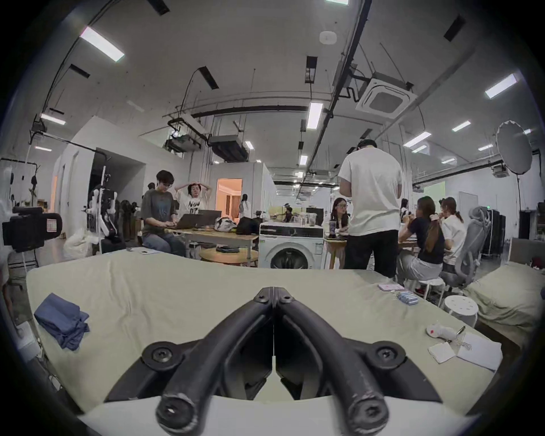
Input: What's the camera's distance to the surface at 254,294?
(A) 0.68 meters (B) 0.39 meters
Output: A
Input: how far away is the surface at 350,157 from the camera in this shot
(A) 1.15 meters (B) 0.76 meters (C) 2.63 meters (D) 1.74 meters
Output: A
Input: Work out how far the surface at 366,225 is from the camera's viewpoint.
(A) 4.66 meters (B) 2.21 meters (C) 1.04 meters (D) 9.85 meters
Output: C
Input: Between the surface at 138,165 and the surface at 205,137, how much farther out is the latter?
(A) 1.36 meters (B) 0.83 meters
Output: A
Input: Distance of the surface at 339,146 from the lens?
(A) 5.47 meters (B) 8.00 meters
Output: B
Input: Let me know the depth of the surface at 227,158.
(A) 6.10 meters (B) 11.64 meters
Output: A
